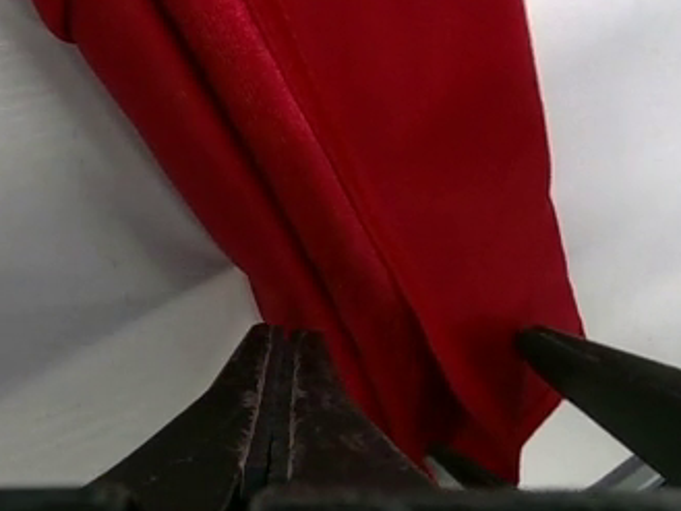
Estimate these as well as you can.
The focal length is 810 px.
**Tell me the distance between the camera and the spot at 265,232. No need to be exact. Spell it out.**
Six inches

**Camera-to-spot at 485,338 range? No need to be exact. Spell it out.**
Eight inches

**In this picture, how far from the camera is the spot at 38,17? No need to be exact. Spell it out.**
Five inches

**What's the depth of the spot at 100,274 in this frame? No need to be exact. Spell it out.**
Six inches

**what is distance of the spot at 305,189 to the camera
No need to be exact. Spell it out.**
Six inches

**What's the depth to the spot at 543,79? No need to be exact. Spell it out.**
Eight inches

**What's the camera depth reading for the spot at 257,98? No need to be exact. Spell it out.**
Five inches

**How far does the spot at 485,338 sit from the spot at 305,189? No need to be exact. Spell it out.**
Three inches

